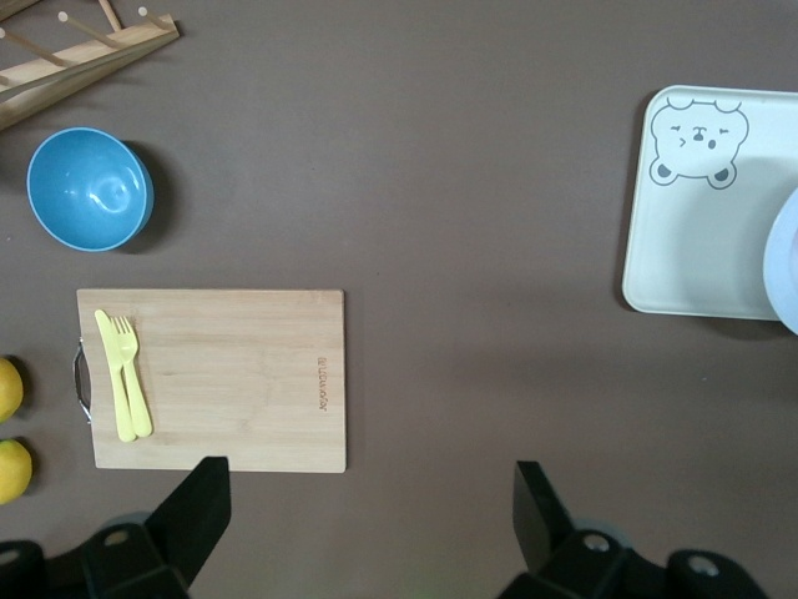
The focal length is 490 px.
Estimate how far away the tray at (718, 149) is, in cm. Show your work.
Real size ~ 27.0 cm
Opposite edges: (699, 315), (728, 88)
Apparent size = sqrt((728 - 699)**2 + (315 - 88)**2) = 229 px
Depth = focal length * real size / apparent size = 490 * 27.0 / 229 = 57.8 cm
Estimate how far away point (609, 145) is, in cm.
57.5
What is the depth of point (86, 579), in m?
0.095
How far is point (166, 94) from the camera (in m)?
0.567
